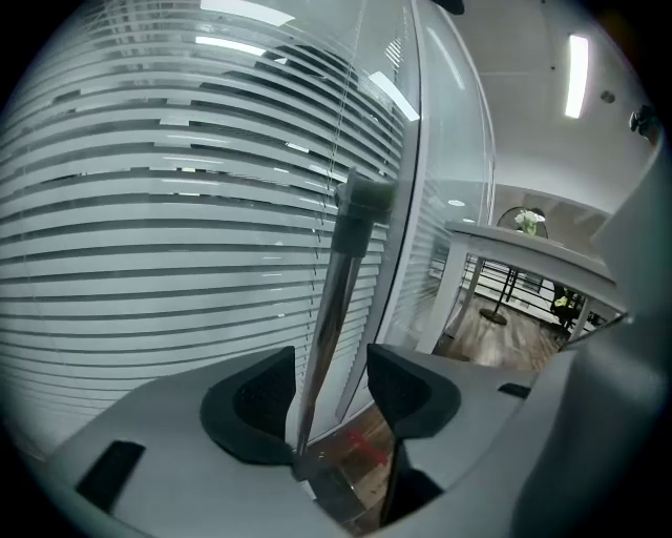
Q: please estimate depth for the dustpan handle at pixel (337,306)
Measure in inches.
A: 3.1 in
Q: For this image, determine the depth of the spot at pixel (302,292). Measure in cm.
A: 20.4 cm
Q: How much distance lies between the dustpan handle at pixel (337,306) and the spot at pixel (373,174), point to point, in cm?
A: 23.2 cm
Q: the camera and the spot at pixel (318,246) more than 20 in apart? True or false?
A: false
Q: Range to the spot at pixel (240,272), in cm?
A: 15.2 cm
